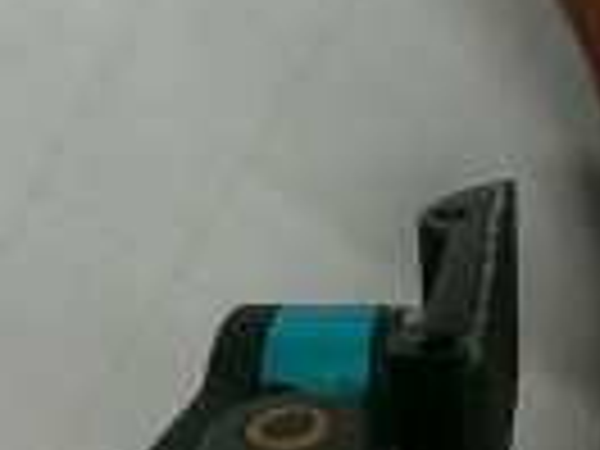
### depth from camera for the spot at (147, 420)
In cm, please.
13.1cm

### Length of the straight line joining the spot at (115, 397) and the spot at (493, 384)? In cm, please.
6.8cm

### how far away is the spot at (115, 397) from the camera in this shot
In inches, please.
5.2in

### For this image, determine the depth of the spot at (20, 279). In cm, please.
13.3cm

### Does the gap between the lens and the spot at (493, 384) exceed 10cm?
no

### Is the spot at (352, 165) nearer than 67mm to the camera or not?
no

